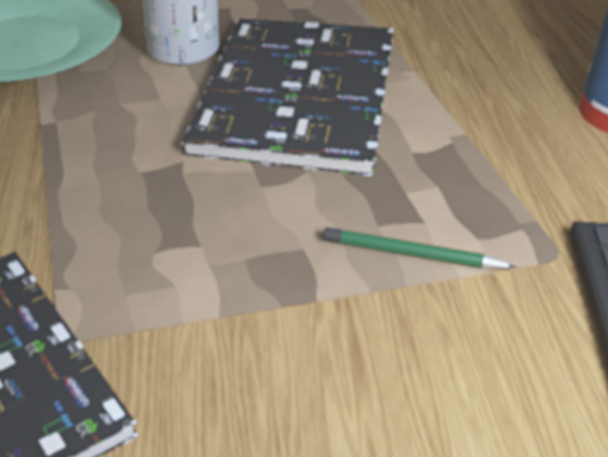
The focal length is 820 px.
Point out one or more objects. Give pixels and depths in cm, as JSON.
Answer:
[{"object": "book", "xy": [295, 96], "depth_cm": 62.9}]

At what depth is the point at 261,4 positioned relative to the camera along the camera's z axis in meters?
0.774

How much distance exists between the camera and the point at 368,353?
0.456m

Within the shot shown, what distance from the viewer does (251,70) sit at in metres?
0.657

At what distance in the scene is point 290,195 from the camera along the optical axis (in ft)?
1.823

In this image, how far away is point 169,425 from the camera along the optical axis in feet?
1.349
